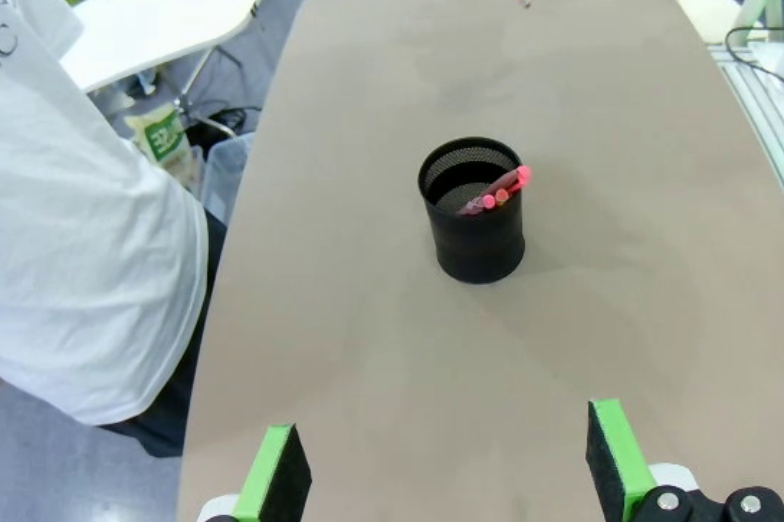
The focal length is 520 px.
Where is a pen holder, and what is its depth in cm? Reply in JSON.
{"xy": [481, 248], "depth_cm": 41.9}
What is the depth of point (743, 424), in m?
0.358
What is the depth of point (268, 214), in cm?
54.6
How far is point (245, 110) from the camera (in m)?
2.123
